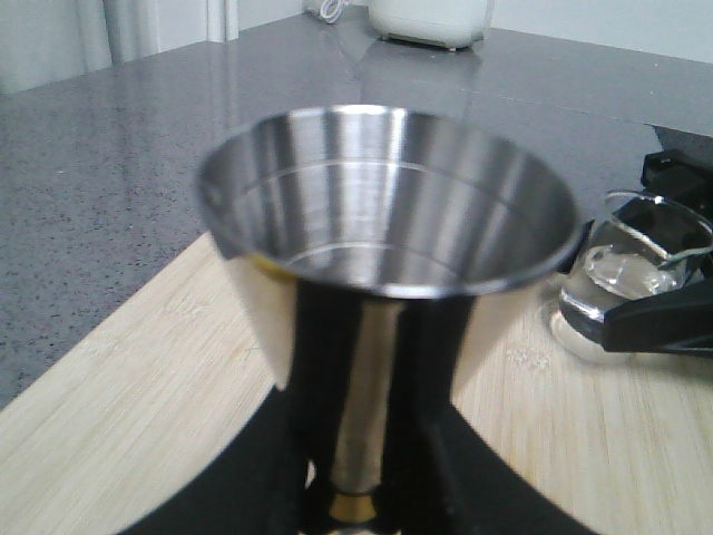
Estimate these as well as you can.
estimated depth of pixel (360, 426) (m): 0.067
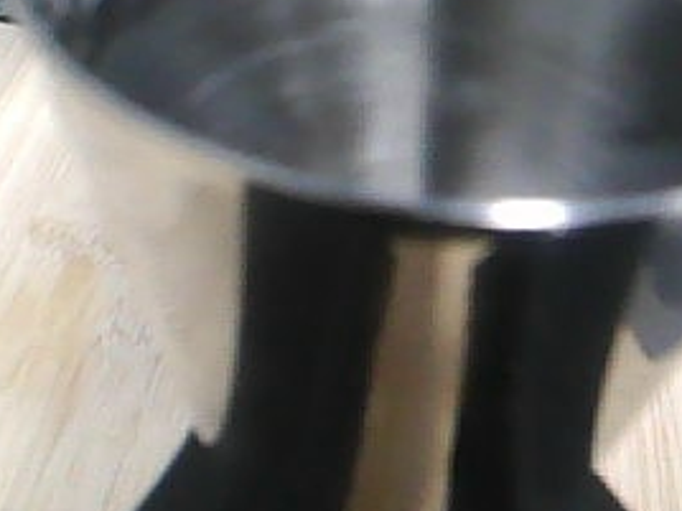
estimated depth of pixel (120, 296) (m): 0.235
